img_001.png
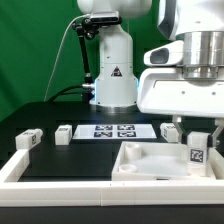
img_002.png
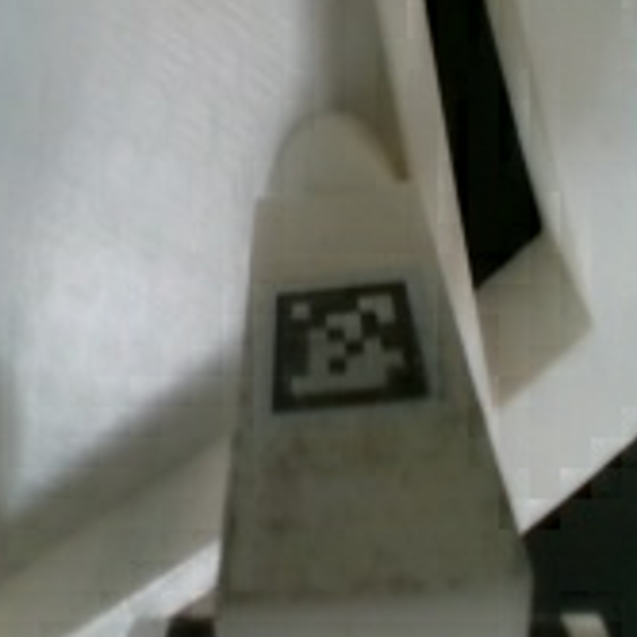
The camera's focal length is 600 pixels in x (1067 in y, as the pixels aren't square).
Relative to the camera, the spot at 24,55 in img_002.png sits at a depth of 127 mm.
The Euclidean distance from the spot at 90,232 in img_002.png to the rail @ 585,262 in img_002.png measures 105 mm.
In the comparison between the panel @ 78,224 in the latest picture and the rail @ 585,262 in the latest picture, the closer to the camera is the rail.
